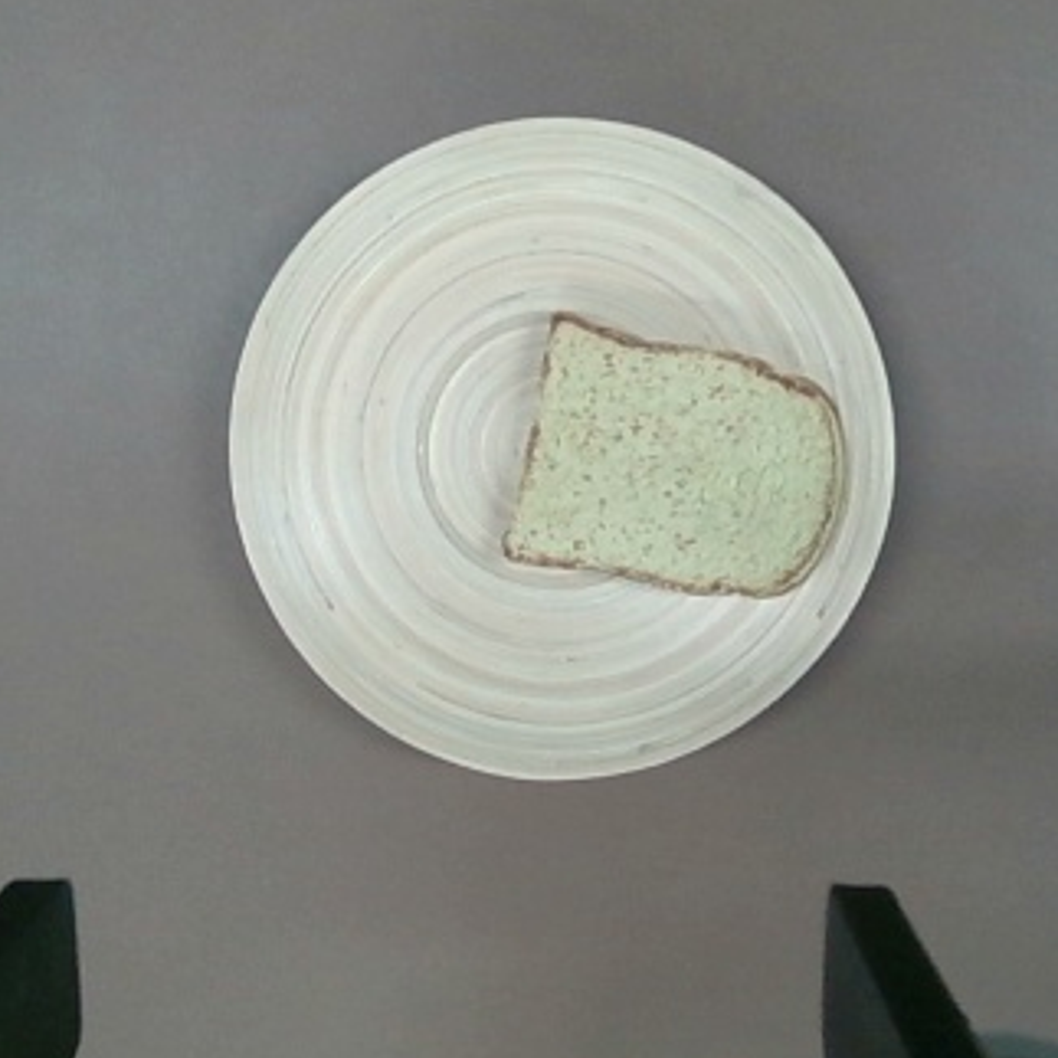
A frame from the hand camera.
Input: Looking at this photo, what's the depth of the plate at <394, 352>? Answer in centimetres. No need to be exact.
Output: 60 cm
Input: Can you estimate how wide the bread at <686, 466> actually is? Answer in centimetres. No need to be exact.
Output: 14 cm
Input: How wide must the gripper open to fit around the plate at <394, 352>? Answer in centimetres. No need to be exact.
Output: 30 cm
